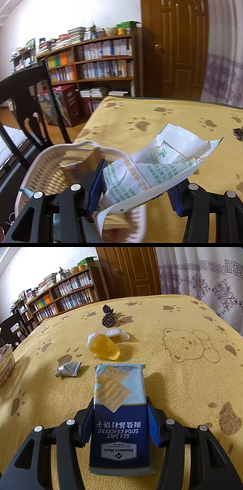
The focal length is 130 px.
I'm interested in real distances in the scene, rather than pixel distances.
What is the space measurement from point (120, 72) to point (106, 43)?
0.421 meters

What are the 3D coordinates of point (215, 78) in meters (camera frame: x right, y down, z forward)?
(0.947, -0.462, 1.061)

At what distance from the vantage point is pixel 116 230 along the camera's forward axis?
0.133 meters

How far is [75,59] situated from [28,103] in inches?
50.35

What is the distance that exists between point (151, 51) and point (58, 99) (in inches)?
52.35

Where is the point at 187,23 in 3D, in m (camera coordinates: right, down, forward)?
(0.740, -1.190, 1.117)

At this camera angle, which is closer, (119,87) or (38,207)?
(38,207)

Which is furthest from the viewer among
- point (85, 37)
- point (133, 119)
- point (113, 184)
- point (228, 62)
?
point (85, 37)

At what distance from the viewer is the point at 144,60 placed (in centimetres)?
154.5

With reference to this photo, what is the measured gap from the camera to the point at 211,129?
0.328 metres

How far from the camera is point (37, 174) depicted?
0.163 meters

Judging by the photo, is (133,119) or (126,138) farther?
(133,119)

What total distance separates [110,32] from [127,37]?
0.659ft

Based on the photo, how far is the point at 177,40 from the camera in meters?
1.276

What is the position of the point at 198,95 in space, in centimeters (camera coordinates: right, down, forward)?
(101.3, -36.0, 152.3)

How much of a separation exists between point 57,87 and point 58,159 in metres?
1.856

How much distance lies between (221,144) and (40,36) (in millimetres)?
2811

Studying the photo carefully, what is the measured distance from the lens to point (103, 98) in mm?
1741

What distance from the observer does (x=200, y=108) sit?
43.0 centimetres

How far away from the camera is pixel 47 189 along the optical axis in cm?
17.2

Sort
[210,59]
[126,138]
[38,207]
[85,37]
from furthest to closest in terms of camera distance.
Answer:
1. [85,37]
2. [210,59]
3. [126,138]
4. [38,207]

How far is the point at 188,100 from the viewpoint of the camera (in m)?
0.472

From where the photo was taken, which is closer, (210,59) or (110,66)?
(210,59)
